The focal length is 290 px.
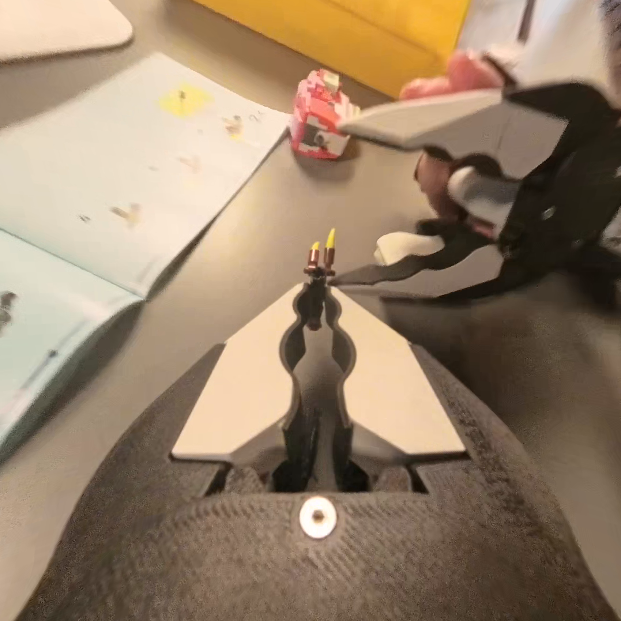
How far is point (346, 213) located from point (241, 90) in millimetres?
148

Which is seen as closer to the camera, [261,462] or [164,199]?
[261,462]

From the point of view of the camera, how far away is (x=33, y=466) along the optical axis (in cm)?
12.3

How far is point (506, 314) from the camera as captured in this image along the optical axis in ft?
0.73

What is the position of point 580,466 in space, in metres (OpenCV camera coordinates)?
(0.176, 0.101, 0.181)

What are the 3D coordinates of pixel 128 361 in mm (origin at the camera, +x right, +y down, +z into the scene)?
(-89, 25, 149)

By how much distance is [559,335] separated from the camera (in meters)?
0.23

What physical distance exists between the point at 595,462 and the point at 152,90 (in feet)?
1.36

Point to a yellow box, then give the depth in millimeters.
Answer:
(331, 15), 271 millimeters

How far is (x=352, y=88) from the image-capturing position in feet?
1.00

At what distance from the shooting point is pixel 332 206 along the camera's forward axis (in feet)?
0.75

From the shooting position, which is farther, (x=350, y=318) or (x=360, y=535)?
(x=350, y=318)

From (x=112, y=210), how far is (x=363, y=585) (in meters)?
0.21

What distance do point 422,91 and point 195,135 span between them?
0.16 m

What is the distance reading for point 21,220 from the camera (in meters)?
0.16

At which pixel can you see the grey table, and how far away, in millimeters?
(236, 209), 205 millimeters

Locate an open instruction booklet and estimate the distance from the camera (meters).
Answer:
(104,164), 0.194 meters

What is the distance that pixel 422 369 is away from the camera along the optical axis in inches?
3.32

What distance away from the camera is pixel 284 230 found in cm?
20.7

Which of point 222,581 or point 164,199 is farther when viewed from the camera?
point 164,199
